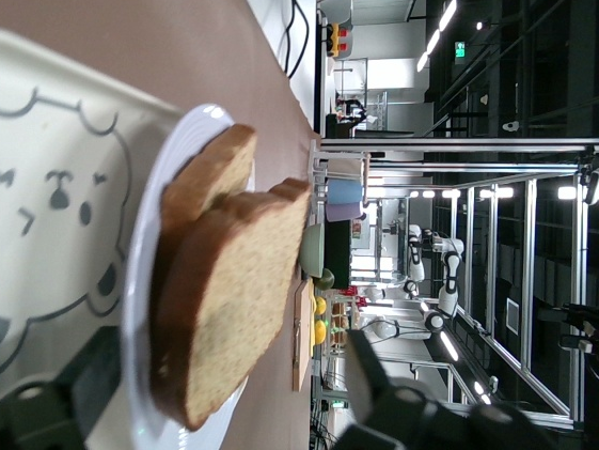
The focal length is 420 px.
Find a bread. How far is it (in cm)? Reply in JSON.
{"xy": [218, 321], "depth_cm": 18.7}
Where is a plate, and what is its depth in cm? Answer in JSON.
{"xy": [154, 431], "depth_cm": 18.4}
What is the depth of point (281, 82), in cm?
71.9
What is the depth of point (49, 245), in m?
0.16
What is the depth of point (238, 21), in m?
0.45
